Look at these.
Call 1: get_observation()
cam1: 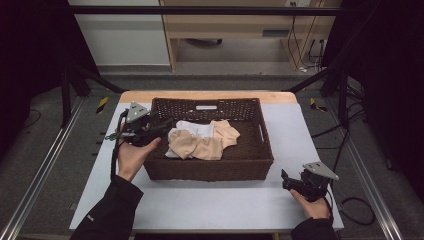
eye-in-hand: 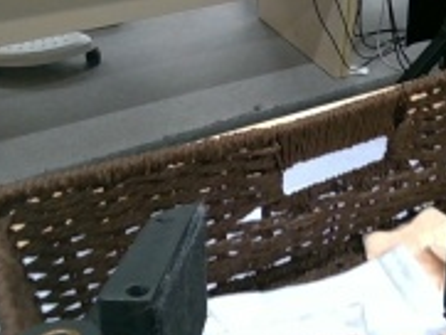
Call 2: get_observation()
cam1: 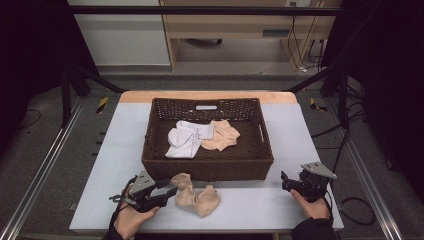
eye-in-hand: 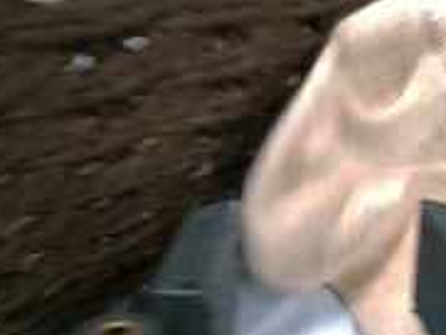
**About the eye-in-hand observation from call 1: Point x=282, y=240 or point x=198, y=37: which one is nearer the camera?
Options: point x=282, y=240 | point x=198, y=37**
point x=282, y=240

